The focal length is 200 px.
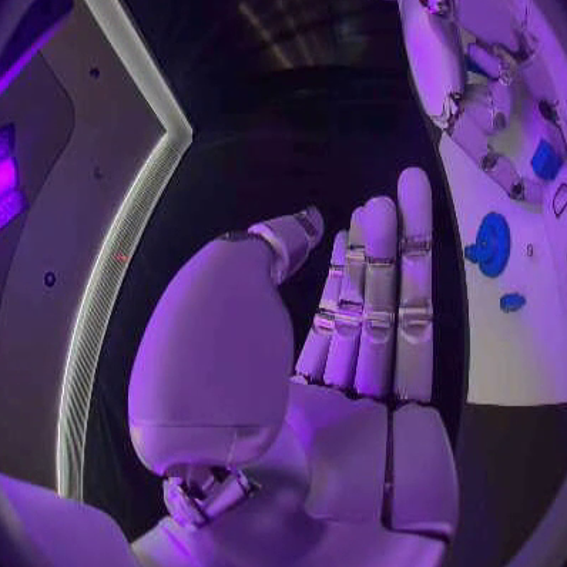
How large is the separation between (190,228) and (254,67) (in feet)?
3.531

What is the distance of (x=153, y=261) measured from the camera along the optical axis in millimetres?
1040

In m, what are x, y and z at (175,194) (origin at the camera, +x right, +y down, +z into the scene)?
(-0.792, -0.515, 1.216)

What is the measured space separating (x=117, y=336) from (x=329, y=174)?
1450 mm

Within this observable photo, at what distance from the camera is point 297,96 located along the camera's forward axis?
110.7 cm

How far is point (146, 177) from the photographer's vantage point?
117.7 centimetres

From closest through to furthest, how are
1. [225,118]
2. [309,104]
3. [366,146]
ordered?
[366,146] → [309,104] → [225,118]

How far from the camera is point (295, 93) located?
3.677ft

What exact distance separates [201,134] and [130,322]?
4.578ft

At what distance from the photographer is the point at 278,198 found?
0.875 m

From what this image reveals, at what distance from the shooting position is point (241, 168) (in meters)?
1.048

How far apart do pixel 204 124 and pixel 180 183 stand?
0.650 m

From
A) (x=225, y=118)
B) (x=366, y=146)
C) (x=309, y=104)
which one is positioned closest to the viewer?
(x=366, y=146)

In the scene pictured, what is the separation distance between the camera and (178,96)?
130.0 centimetres

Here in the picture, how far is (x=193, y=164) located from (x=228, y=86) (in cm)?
60.5

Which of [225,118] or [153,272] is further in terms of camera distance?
[225,118]

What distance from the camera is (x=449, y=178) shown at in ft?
0.861

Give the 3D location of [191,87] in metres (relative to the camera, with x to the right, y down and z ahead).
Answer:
(-0.827, -1.377, 1.232)

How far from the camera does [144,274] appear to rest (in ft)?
3.374

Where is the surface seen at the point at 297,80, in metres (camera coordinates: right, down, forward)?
(0.093, -1.153, 1.060)

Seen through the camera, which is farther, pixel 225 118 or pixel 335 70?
pixel 225 118

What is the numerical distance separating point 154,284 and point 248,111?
1.231 meters
